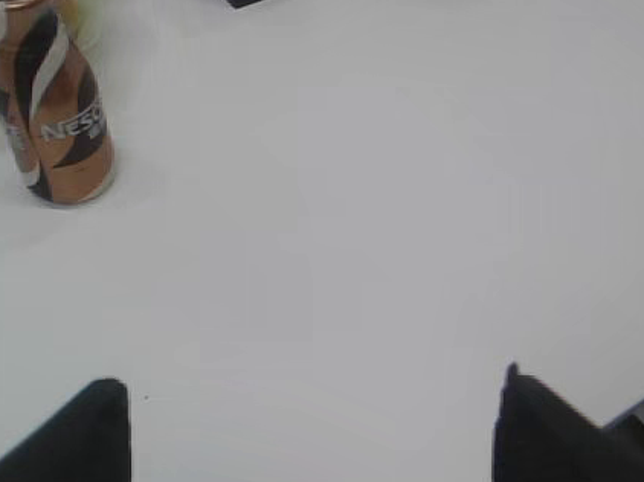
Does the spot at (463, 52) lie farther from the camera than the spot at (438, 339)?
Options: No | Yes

Yes

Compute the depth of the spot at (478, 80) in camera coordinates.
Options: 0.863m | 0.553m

0.553m

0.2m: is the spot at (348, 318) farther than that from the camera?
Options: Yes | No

Yes

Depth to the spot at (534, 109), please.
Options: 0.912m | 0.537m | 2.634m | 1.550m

0.537m

